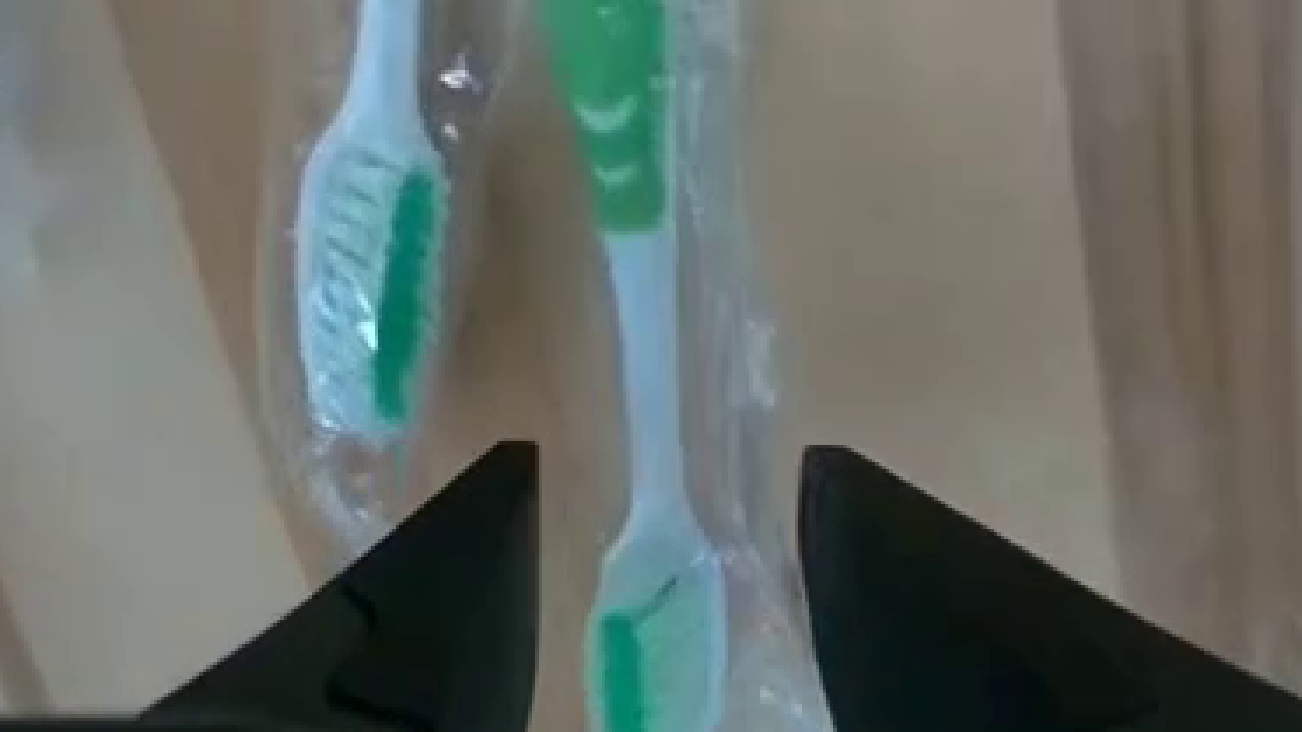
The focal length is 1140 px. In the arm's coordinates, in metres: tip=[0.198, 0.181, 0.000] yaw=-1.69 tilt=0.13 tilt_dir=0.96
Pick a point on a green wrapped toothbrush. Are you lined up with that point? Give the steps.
Green wrapped toothbrush: at (600, 187)
Where the gripper would land: (671, 431)
Error right in the picture ~ -0.007 m
Error up in the picture ~ 0.027 m
Picture right, in the arm's axes = (cos(yaw), sin(yaw)) = (cos(-1.69), sin(-1.69)) = (-0.119, -0.993)
Picture up, in the arm's axes = (-sin(yaw), cos(yaw)) = (0.993, -0.119)
Move = error right * picture right + error up * picture up = -0.007 * (-0.119, -0.993) + 0.027 * (0.993, -0.119) = (0.028, 0.004) m
New position = tip + move = (0.198, 0.181) + (0.028, 0.004) = (0.226, 0.185) m
Length of the move = sqrt(0.028**2 + 0.004**2) = 0.028 m
Lined up (within 0.02 m)? 0.028 >= 0.02, so no
